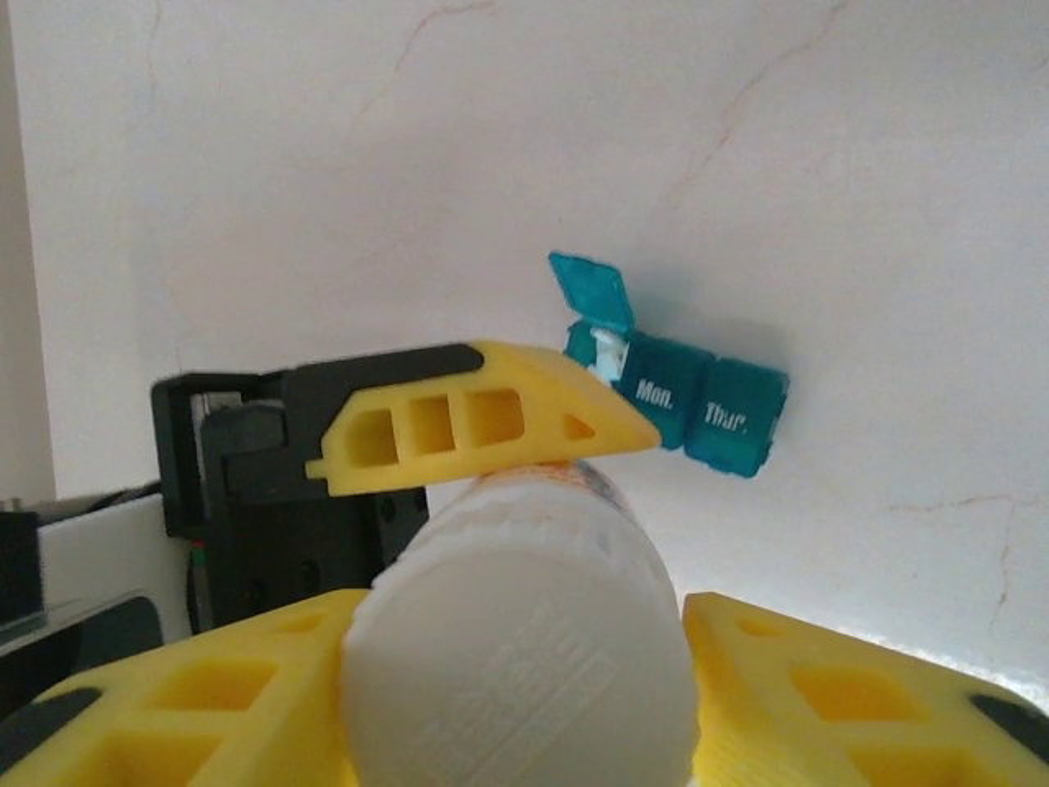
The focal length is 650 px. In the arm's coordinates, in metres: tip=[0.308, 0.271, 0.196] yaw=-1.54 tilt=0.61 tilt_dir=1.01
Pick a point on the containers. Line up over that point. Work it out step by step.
Containers: at (697, 402)
Going straight down, the gripper lands at: (530, 623)
Gap right in the picture ~ -0.020 m (measured in the arm's xy plane; from this camera angle, the point appears right of the landing spot)
Gap up in the picture ~ 0.010 m
Picture right, in the arm's axes = (cos(yaw), sin(yaw)) = (cos(-1.54), sin(-1.54)) = (0.031, -1.000)
Picture up, in the arm's axes = (-sin(yaw), cos(yaw)) = (1.000, 0.031)
Move = gap right * picture right + gap up * picture up = -0.020 * (0.031, -1.000) + 0.010 * (1.000, 0.031) = (0.009, 0.020) m
Target = tip + move = (0.308, 0.271) + (0.009, 0.020) = (0.317, 0.291) m
Distance to move = sqrt(0.009**2 + 0.020**2) = 0.022 m
Already lined up (within 0.02 m)? 0.022 >= 0.02, so no
